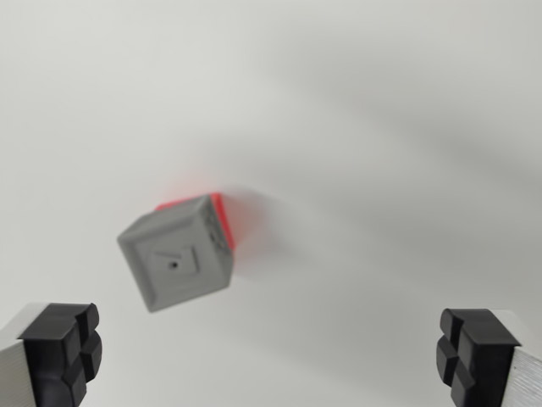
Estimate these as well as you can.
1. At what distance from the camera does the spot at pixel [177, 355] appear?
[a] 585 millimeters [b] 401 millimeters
[b]
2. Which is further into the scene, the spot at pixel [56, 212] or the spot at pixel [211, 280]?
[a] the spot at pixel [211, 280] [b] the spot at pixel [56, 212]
[b]
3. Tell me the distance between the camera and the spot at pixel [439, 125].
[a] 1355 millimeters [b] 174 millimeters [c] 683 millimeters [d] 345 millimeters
[d]
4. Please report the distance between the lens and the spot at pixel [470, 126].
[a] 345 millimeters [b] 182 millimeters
[a]
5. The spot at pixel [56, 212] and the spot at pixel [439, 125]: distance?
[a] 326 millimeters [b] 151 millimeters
[a]
